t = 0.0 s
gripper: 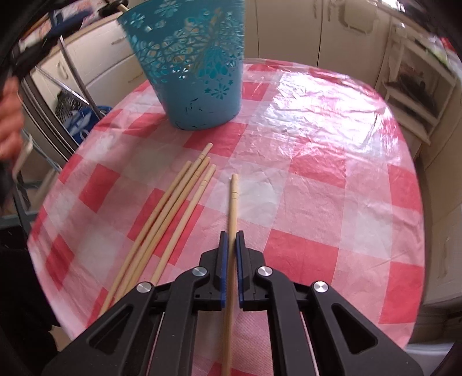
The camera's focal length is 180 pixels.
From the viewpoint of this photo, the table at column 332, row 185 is 0.142 m away.
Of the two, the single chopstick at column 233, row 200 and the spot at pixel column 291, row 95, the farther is the spot at pixel column 291, row 95.
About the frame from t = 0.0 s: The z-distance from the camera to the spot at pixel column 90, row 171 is 0.186 m.
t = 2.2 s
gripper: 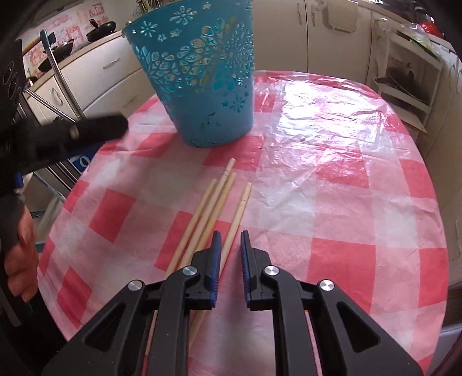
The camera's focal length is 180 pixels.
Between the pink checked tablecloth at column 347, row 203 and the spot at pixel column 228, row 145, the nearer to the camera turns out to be the pink checked tablecloth at column 347, row 203.
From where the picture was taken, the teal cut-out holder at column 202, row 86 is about 0.134 m away.
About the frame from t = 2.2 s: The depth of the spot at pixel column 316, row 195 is 0.139 m.
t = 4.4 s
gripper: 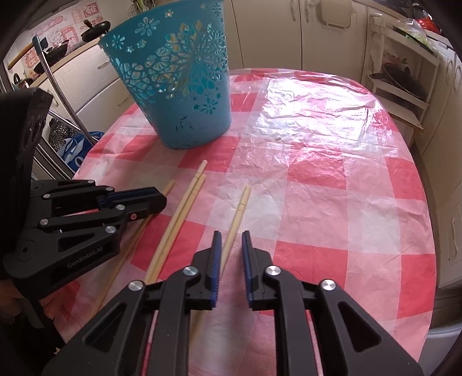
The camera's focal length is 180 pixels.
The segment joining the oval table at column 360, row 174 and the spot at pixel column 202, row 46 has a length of 0.187 m.
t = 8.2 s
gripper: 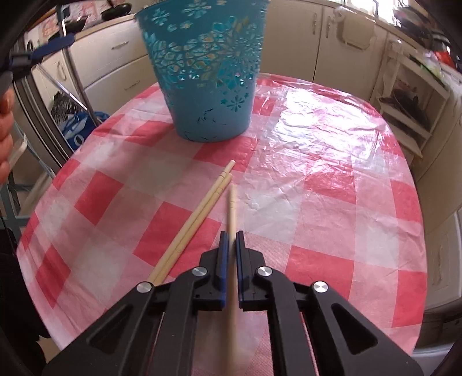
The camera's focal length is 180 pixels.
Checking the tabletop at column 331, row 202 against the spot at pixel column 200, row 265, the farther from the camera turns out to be the tabletop at column 331, row 202.
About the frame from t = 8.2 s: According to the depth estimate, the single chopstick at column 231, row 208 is 0.145 m from the camera.
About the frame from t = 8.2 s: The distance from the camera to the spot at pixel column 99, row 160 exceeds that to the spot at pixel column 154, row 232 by 0.053 m.
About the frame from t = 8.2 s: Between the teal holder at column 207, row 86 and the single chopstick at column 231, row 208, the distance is 0.110 m.
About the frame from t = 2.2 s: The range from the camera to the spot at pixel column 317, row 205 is 0.134 m.
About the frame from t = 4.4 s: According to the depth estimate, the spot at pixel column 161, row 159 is 0.197 m from the camera.
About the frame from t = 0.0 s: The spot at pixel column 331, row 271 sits 0.107 m from the camera.
